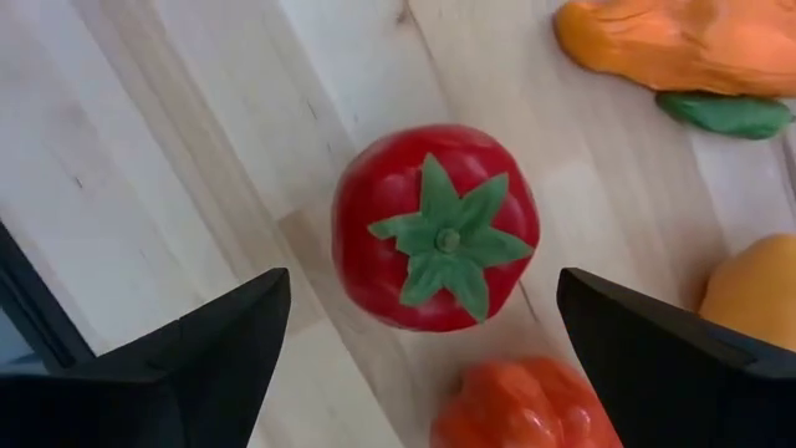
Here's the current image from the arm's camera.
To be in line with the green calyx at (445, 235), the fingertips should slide 3 millimetres to the right.
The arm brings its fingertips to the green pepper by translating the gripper 133 millimetres to the right, 38 millimetres up and 73 millimetres forward.
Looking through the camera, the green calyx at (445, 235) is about 113 millimetres away.
